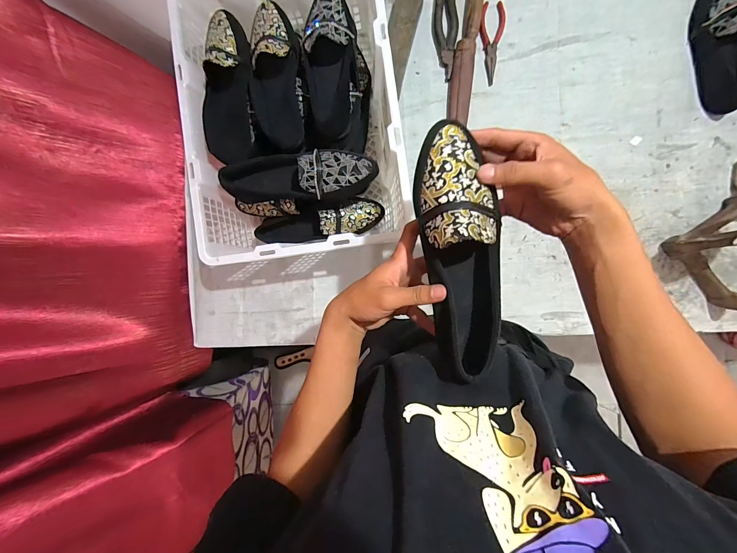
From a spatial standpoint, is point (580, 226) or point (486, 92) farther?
point (486, 92)

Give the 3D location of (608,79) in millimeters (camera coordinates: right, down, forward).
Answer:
(453, -371, 603)

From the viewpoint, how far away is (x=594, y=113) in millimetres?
608

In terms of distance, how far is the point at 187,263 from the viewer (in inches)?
27.19

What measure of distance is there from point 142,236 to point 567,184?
0.72 m

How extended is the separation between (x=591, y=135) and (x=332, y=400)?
0.67 metres

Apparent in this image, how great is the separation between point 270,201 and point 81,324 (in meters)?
0.40

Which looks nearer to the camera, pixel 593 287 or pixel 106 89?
pixel 593 287

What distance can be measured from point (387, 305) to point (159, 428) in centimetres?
83.6

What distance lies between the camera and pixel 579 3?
23.76 inches

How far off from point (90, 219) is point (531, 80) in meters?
0.86

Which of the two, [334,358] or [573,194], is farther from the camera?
[334,358]

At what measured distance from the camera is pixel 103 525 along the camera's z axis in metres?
0.58

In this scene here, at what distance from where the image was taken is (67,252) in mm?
541

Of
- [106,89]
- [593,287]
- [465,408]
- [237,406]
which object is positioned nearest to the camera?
[465,408]

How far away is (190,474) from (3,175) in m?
0.64

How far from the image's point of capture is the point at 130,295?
62.6cm

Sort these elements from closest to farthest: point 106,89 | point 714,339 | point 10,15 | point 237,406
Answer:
point 10,15
point 106,89
point 237,406
point 714,339

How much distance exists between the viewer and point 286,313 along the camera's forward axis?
66.1 cm

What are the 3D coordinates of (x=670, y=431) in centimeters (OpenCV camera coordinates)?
(26.9, 13.8, 28.5)

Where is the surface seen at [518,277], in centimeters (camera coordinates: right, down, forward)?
(29.2, 0.3, 62.4)

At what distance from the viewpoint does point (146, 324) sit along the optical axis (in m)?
0.66

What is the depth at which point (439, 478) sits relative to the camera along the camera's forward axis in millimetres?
205
